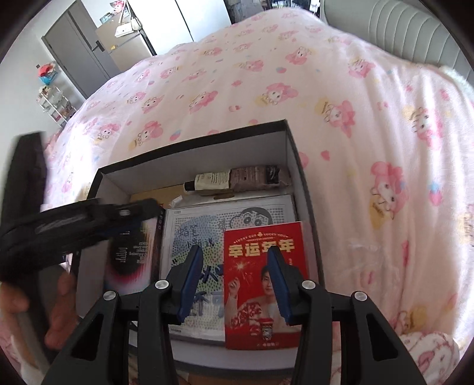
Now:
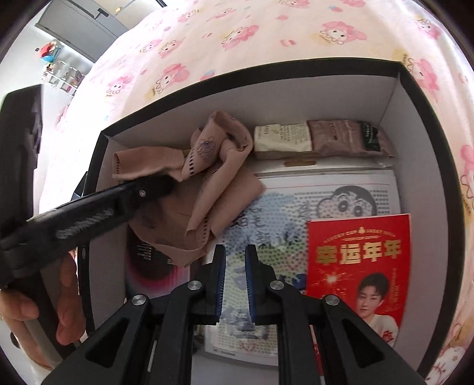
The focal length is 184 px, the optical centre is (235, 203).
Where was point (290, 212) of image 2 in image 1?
[214, 226]
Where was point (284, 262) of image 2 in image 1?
[209, 257]
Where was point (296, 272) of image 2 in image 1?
[217, 263]
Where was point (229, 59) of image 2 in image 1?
[192, 122]
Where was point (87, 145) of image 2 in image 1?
[77, 178]
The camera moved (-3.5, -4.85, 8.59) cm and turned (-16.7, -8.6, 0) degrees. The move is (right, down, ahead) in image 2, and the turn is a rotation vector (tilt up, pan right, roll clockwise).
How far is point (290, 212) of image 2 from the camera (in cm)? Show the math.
In image 1: (214, 226)
Lens distortion: small
Without the rotation = (214, 226) rotated by (16.7, 8.6, 0) degrees = (242, 172)
Disparity in x = 242 - 290 = -48 px
Pixels from centre = 242 - 235 = 7 px
Depth = (focal length * move right - pixels from centre * move ahead) / disparity = (184 * (-3.5) - 7 * 8.59) / (-48) = (-644 - 60.13) / (-48) = -704.13 / (-48) = 14.7 cm
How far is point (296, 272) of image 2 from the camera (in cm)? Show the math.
In image 1: (217, 263)
Lens distortion: too large to triangulate
Depth by eye: about 13.1 cm
